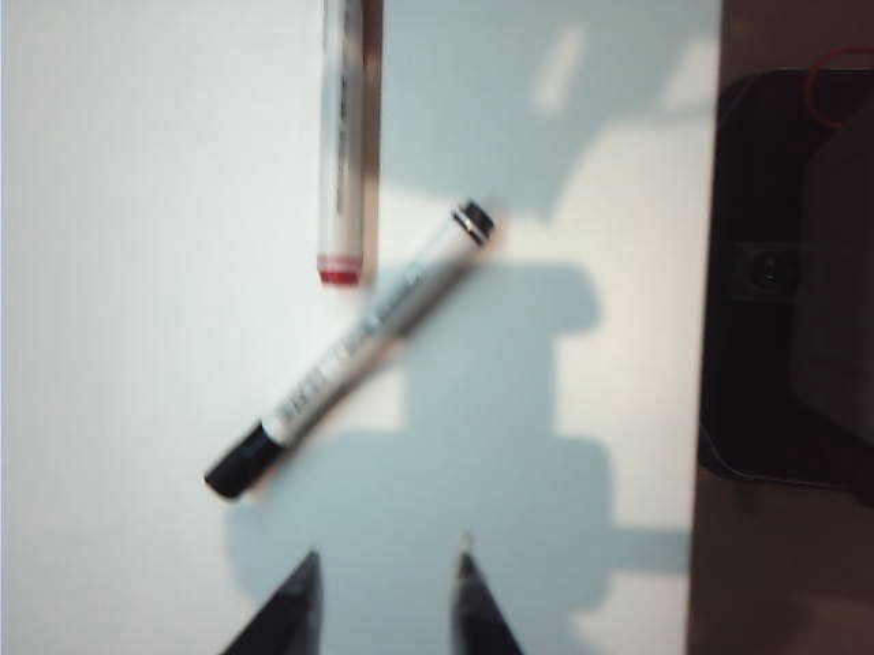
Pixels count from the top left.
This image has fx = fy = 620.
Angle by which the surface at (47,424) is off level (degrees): 0
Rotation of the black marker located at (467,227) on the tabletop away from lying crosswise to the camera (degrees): 46
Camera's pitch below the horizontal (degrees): 78
